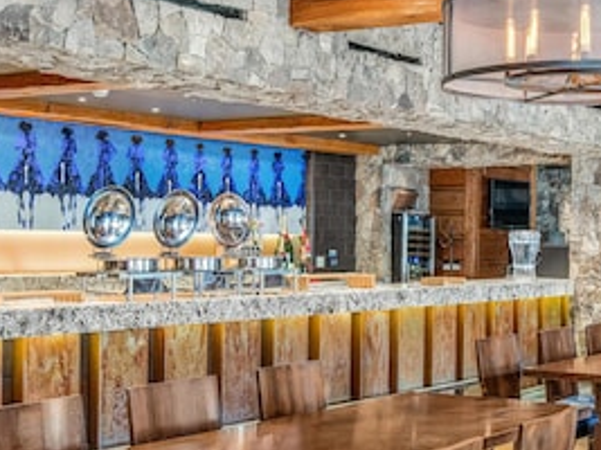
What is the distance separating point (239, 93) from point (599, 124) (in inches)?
181

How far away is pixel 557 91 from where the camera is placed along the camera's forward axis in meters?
4.05

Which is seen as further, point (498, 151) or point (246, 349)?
point (498, 151)

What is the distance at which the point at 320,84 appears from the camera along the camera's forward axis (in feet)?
22.3

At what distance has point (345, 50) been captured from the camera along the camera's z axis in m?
7.02

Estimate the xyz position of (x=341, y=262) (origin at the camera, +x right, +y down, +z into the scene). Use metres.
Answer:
(0.50, 0.46, 14.43)

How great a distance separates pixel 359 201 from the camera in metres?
14.7

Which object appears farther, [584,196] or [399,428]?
[584,196]

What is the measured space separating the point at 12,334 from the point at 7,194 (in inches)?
221

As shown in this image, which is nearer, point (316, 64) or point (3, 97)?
point (316, 64)

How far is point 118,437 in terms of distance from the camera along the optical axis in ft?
22.2

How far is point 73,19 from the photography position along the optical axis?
5415mm

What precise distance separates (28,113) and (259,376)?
643 cm

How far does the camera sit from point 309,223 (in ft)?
46.9

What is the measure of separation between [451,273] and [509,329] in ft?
15.4

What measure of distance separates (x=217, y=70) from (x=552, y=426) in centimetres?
316

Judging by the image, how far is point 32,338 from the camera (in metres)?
6.21

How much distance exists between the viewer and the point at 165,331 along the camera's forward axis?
7.11m

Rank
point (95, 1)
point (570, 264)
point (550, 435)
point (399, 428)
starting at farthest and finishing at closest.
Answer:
point (570, 264), point (95, 1), point (399, 428), point (550, 435)

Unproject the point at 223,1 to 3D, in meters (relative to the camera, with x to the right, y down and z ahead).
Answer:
(-0.38, -1.14, 6.16)

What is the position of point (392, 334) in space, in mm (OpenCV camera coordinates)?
(728, 863, 9190)

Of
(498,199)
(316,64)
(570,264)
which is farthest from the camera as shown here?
(498,199)

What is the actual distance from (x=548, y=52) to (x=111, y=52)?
8.83 feet
